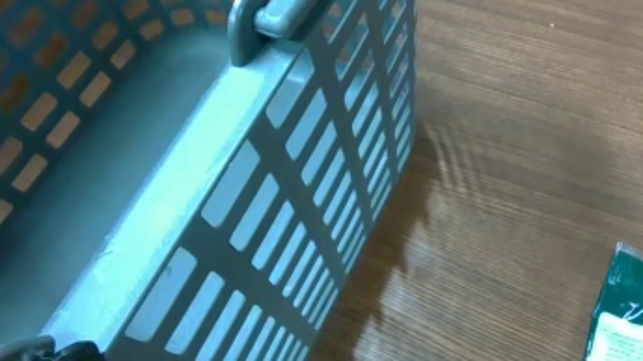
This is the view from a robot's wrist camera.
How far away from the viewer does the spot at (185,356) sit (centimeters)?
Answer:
The spot at (185,356) is at a depth of 19.8 centimeters.
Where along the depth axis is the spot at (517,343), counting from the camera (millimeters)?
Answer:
The spot at (517,343) has a depth from the camera of 363 millimeters.
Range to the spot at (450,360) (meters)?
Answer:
In this image, the depth of the spot at (450,360) is roughly 0.370 meters.
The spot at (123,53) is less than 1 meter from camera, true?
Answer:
Yes
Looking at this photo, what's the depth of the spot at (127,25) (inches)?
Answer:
The spot at (127,25) appears at a camera distance of 19.0 inches.
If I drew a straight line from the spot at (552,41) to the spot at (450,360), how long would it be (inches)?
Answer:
Measured point to point, the spot at (552,41) and the spot at (450,360) are 10.1 inches apart.
